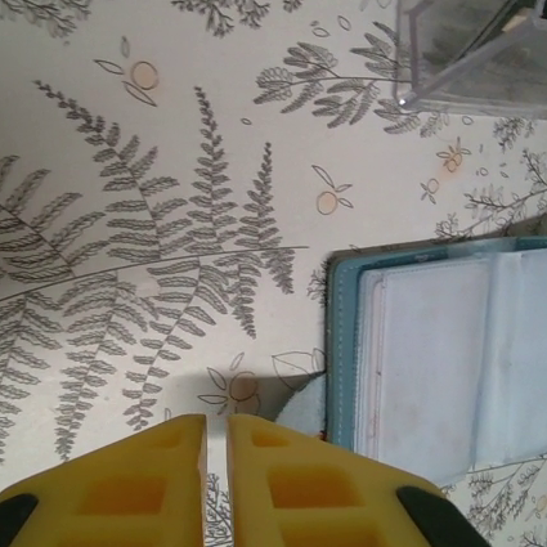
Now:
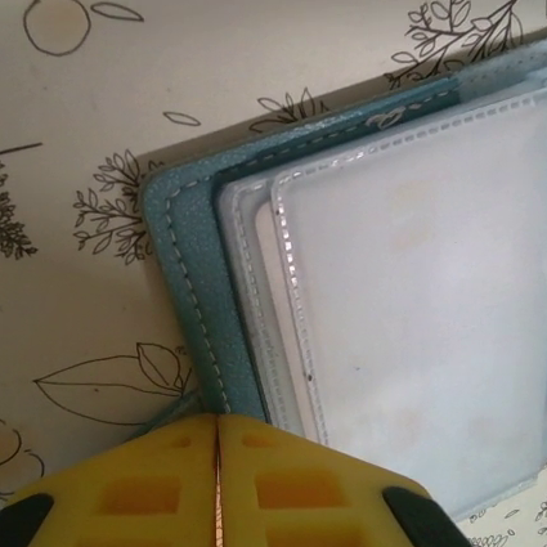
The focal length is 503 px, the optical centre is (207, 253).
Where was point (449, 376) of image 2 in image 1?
[436, 401]
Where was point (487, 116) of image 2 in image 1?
[462, 272]
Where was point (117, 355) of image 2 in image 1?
[305, 352]
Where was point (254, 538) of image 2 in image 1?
on the gripper
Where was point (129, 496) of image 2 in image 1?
on the gripper
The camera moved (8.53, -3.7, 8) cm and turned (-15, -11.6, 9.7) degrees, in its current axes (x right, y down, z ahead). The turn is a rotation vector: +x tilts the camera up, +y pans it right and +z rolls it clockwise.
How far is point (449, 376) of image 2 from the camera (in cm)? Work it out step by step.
In image 1: (436, 401)
Lens distortion: small
With the camera's turn undone = (436, 401) rotated by (15, 11.6, -9.7) degrees = (576, 222)
Parallax in y = 222 - 376 = -154 px
Pixels from centre = 222 - 253 = -31 px
Depth = (focal length * move down - pixels from centre * move ahead) / parallax = (503 * (-3.7) - (-31) * 8) / (-154) = (-1861.1 - (-248)) / (-154) = -1613.1 / (-154) = 10.5 cm
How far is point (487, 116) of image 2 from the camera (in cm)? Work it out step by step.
In image 1: (462, 272)
Lens distortion: small
With the camera's turn undone = (462, 272) rotated by (15, 11.6, -9.7) degrees = (608, 70)
Parallax in x = 608 - 487 = 121 px
Pixels from centre = 608 - 207 = 401 px
Depth = (focal length * move right - pixels from centre * move ahead) / parallax = (503 * 8.53 - 401 * 8) / 121 = (4290.59 - 3208) / 121 = 1082.59 / 121 = 8.9 cm
